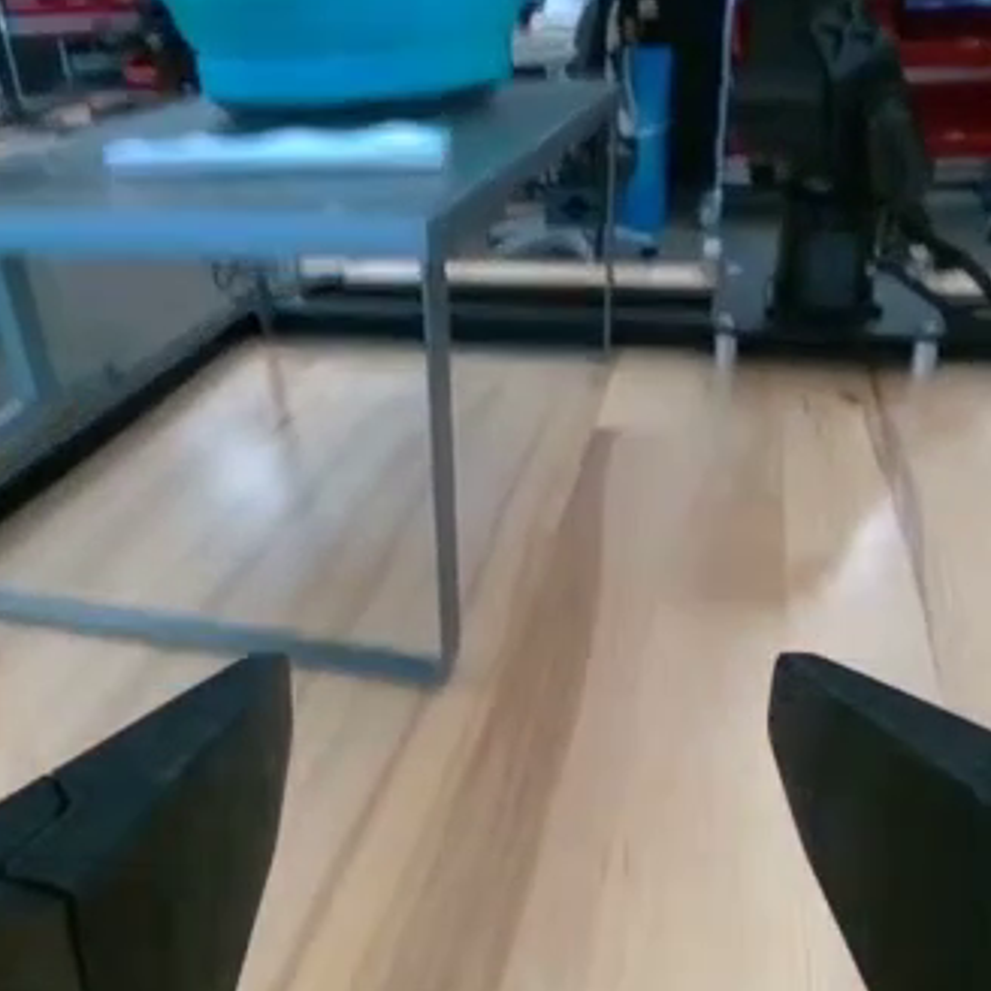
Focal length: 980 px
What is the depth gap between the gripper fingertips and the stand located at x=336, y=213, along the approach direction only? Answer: ~17.7 centimeters
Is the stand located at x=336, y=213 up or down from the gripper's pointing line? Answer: up
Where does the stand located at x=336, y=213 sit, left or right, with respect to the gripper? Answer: left
